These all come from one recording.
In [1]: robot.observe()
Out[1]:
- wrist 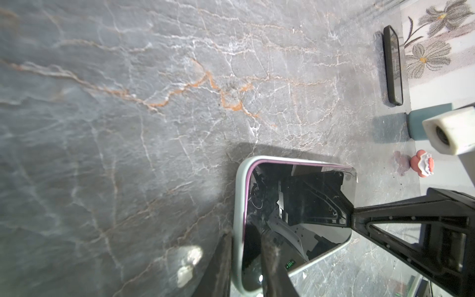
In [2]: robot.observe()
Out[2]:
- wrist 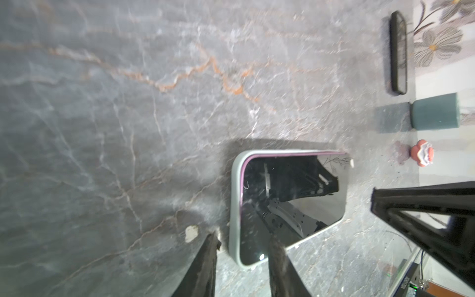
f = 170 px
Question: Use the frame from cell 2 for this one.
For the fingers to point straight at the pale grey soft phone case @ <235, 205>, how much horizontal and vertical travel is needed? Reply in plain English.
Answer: Roughly 0.4 cm to the left and 0.9 cm up.

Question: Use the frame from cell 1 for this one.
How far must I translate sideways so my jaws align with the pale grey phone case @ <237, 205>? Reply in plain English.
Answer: 0.2 cm to the left, approximately.

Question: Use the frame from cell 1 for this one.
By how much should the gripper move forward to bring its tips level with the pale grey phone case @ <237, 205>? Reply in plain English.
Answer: It's 1.3 cm.

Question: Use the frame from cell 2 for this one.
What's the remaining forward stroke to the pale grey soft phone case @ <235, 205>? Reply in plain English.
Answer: Looks like 1.7 cm.

